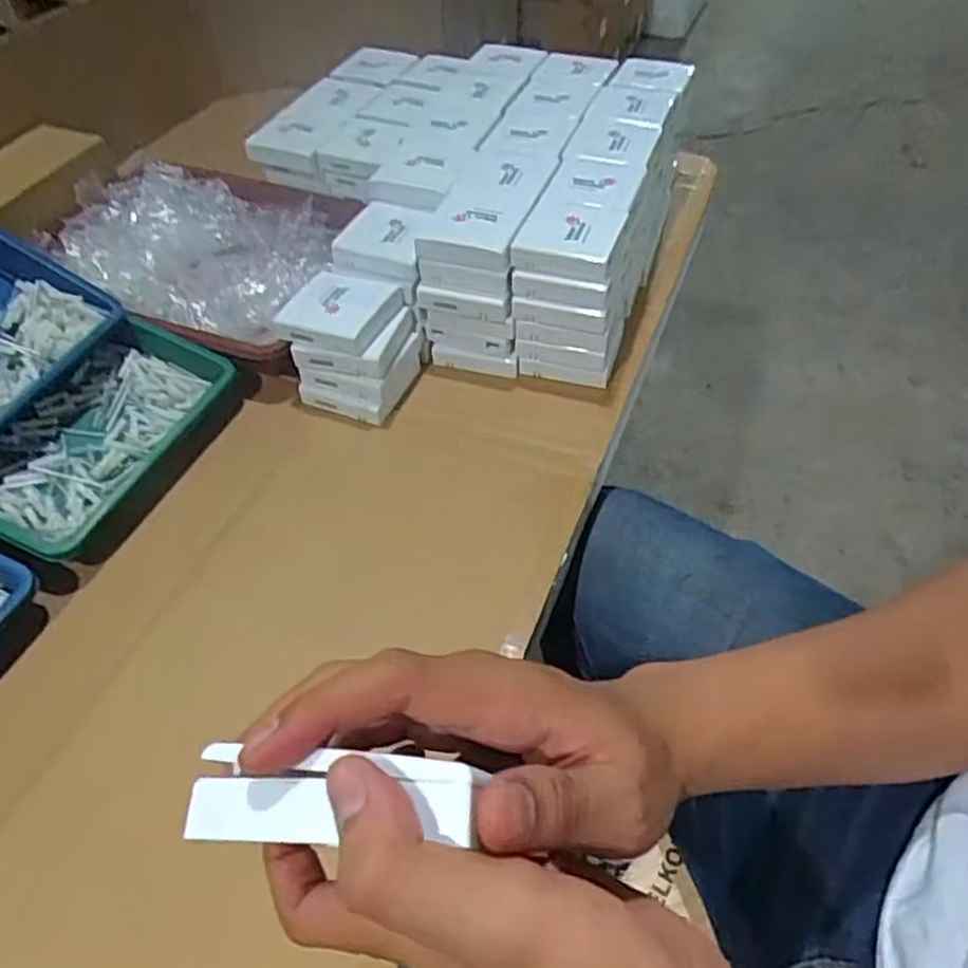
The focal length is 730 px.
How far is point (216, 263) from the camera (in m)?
0.74
